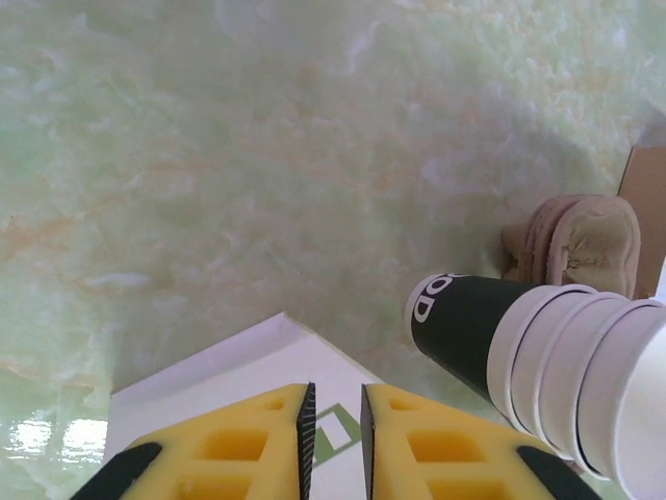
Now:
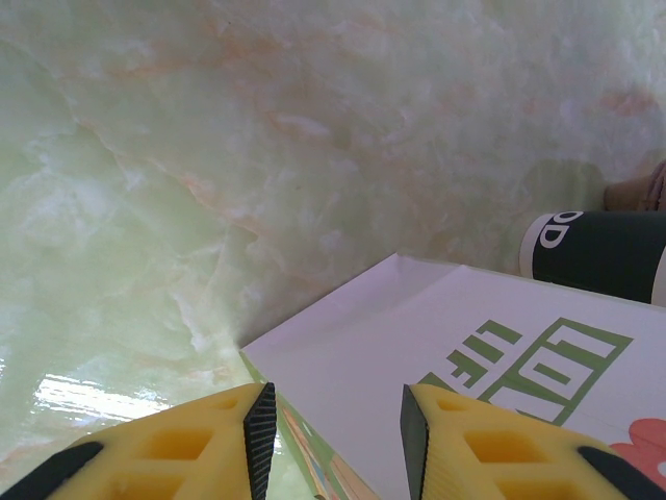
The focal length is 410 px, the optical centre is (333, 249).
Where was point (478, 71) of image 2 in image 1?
[308, 169]
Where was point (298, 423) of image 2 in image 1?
out of view
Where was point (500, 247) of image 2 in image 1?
[377, 323]
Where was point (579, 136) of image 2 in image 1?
[453, 191]
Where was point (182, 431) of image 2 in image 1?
on the gripper
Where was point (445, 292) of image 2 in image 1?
hidden
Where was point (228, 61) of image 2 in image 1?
[20, 250]
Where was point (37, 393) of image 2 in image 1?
out of view
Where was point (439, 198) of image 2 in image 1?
[290, 299]
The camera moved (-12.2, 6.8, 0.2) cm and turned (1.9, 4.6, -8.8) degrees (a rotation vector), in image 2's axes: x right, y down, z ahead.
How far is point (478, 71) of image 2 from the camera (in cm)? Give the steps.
Match in image 1: (308, 169)
Lens distortion: small
With the camera's turn undone = (308, 169) rotated by (-1.9, -4.6, 8.8) degrees = (287, 177)
Shift in x = 287 − 478 = -191 px
Pixels from centre = 287 − 333 = -46 px
Depth = (focal length × move right − pixels from centre × move ahead) / shift = (410 × (-12.2) − (-46) × 0.2) / (-191) = (-5002 − (-9.2)) / (-191) = -4992.8 / (-191) = 26.1 cm
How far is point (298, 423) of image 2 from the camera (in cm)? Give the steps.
Match in image 1: out of view, so can't triangulate
Estimated depth ≈ 17.3 cm
